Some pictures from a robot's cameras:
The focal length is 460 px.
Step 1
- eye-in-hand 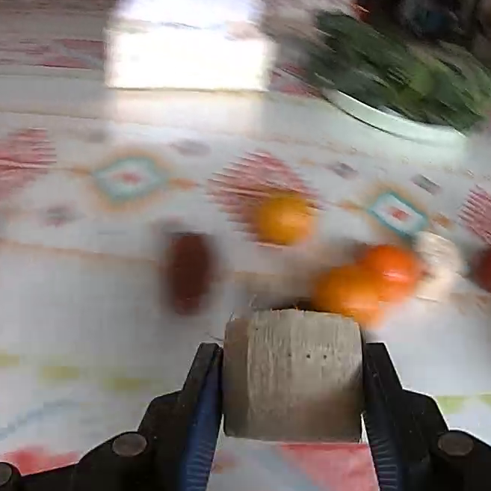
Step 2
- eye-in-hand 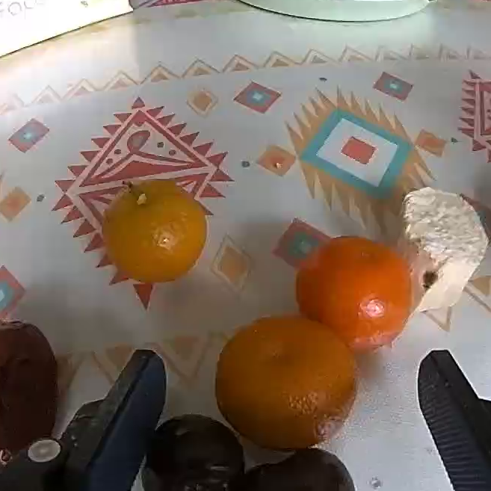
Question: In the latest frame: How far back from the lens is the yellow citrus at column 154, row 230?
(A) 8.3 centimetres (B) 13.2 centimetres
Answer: B

